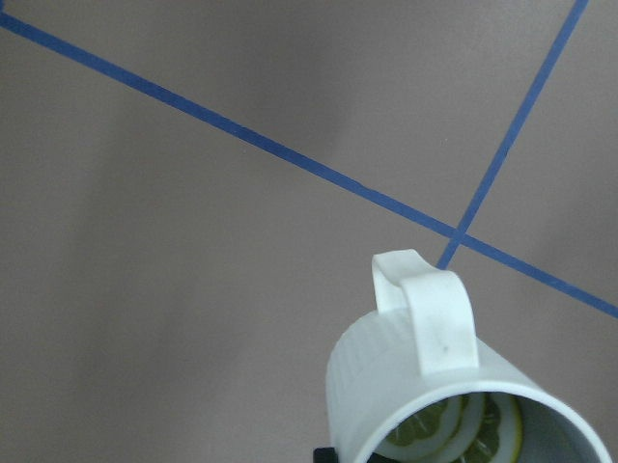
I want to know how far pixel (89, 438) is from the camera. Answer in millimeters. About 401 millimeters.
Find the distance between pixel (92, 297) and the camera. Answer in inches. 14.6 inches, roughly.
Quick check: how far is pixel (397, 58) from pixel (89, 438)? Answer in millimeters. Around 421 millimeters.
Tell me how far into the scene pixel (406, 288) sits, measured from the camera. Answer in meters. 0.157 meters from the camera.
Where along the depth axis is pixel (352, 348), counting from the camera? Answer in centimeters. 19.7 centimeters from the camera.
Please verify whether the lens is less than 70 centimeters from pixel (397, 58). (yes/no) yes
